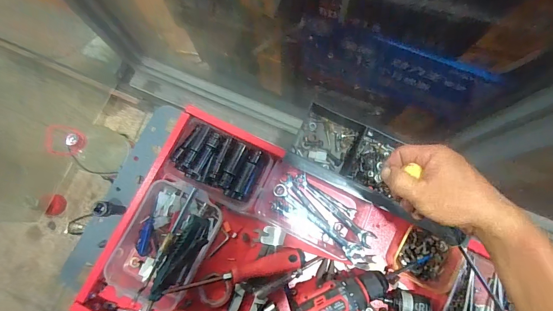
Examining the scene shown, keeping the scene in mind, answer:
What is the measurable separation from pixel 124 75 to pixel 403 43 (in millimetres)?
1064

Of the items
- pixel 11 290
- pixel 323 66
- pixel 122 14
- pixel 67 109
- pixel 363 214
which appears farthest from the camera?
pixel 67 109

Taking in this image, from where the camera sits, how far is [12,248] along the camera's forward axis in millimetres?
1171

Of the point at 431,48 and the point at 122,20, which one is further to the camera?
the point at 122,20

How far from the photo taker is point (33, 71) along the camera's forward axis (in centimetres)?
139.0

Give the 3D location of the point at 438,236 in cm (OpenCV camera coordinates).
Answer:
(25.6, 12.7, 50.9)

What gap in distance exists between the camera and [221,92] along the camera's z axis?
42.64 inches

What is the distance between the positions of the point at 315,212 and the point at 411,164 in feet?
0.743

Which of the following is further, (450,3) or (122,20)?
(122,20)

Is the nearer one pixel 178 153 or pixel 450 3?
pixel 450 3

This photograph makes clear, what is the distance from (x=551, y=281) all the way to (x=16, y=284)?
61.89 inches

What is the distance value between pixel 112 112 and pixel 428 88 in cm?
115.5

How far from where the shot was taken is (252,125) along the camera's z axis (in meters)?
1.059

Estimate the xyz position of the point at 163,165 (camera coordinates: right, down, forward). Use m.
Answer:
(-0.186, 0.016, 0.532)

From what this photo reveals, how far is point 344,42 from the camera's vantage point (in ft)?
2.027

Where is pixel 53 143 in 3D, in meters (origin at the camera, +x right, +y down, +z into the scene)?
(-0.643, -0.035, 0.929)

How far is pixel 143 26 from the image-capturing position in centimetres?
100.2

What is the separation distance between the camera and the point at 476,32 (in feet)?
1.587

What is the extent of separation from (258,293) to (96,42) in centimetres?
122.6

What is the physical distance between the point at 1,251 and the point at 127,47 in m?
0.878

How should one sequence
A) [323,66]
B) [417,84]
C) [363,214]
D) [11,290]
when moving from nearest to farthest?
[363,214]
[417,84]
[323,66]
[11,290]

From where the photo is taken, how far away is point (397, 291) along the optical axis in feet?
1.654

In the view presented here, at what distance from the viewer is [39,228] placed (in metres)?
1.169
